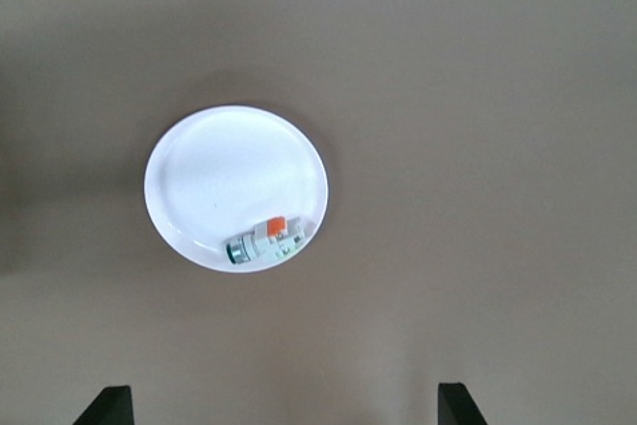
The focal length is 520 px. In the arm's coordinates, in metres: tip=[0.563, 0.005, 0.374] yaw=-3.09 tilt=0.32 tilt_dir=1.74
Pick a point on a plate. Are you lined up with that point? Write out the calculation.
Plate: pixel (231, 169)
Going straight down, the gripper lands at: (288, 102)
Gap right in the image ≈ -0.058 m
Gap up in the image ≈ -0.066 m
Image right, in the arm's axes = (cos(yaw), sin(yaw)) = (cos(-3.09), sin(-3.09)) = (-0.999, -0.052)
Image up, in the arm's axes = (-sin(yaw), cos(yaw)) = (0.052, -0.999)
Move = gap right × image right + gap up × image up = -0.058 × (-0.999, -0.052) + (-0.066) × (0.052, -0.999) = (0.055, 0.069) m
New position = tip + move = (0.563, 0.005) + (0.055, 0.069) = (0.618, 0.074) m
Distance to move = √(0.055² + 0.069²) = 0.088 m
Lined up (within 0.02 m)? 0.088 ≥ 0.02, so no
